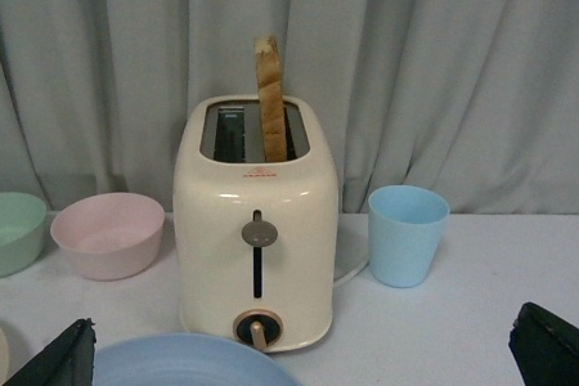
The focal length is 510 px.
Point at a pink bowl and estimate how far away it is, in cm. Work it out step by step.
Pixel: (107, 233)
Endpoints: (53, 236), (161, 236)
Size in pixels = 161 − 53 = 108 px
Actual size ≈ 11.4 cm
Distance = focal length × actual size / size in pixels = 510 × 11.4 / 108 = 53.8 cm
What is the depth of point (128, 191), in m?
0.61
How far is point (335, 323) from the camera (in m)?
0.47
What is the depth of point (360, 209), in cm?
62.6
